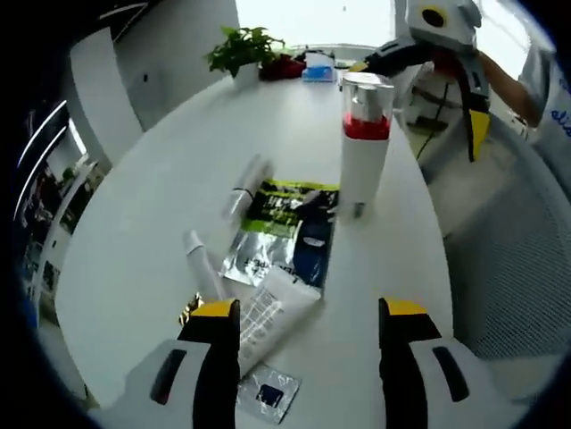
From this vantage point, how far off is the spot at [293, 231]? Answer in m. 0.225 m from the camera.
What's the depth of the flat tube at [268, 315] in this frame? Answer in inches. Approximately 6.0 in.
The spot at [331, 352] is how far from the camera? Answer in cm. It's about 14.7 cm away.
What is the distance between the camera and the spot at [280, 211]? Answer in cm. That's 24.4 cm.
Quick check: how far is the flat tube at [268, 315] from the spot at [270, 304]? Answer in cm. Close to 1.1 cm.
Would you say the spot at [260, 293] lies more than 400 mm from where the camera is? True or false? False.
